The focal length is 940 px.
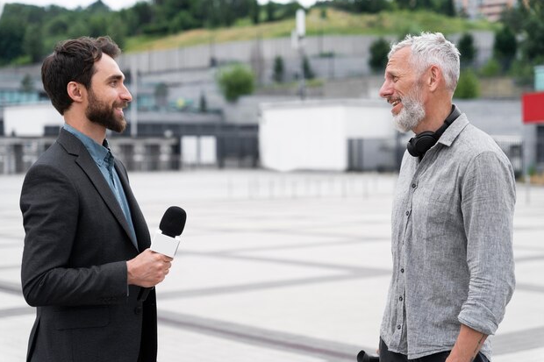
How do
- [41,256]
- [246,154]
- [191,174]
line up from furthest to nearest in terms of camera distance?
[246,154] → [191,174] → [41,256]

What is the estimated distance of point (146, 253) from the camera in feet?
10.4

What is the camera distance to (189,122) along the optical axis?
6981cm

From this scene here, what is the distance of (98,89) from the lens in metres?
3.36

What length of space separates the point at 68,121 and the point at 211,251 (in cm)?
1234

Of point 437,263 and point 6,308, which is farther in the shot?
point 6,308

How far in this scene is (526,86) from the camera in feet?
225

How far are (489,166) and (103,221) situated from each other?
52.5 inches

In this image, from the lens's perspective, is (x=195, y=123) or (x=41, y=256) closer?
(x=41, y=256)

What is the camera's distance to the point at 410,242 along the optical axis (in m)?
3.38

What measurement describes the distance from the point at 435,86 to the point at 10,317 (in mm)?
7104

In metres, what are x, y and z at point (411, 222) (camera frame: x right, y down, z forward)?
(0.50, 0.15, 3.39)

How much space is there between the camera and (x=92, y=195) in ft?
10.7

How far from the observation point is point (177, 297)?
35.5 ft

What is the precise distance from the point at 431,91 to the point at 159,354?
515 centimetres

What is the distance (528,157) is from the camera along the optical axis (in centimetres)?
4832

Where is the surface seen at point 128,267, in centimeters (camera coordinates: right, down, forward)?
(-49, 30, 321)

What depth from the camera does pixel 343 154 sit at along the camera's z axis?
54160 millimetres

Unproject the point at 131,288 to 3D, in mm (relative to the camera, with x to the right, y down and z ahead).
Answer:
(-503, 385, 3371)

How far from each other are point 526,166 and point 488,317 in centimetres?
4663

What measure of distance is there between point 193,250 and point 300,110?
41.8 m

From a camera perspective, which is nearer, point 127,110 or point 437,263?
point 437,263

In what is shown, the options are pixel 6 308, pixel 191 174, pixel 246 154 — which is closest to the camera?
pixel 6 308
